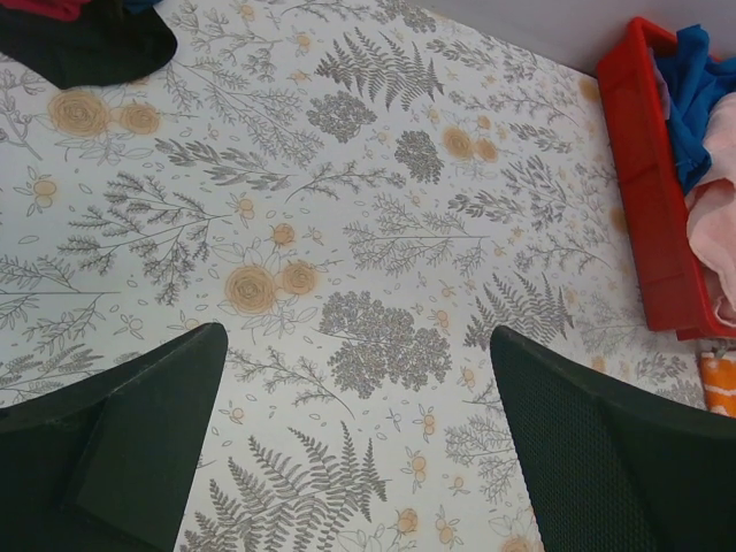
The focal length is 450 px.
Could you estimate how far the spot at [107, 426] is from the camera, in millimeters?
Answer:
82 mm
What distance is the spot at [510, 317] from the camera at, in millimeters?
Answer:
460 mm
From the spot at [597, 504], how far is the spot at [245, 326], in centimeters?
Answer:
29.1 cm
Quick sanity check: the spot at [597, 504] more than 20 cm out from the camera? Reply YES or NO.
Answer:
NO
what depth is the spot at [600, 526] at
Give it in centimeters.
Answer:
8.1 cm
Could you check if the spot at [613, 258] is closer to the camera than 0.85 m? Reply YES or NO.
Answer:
YES
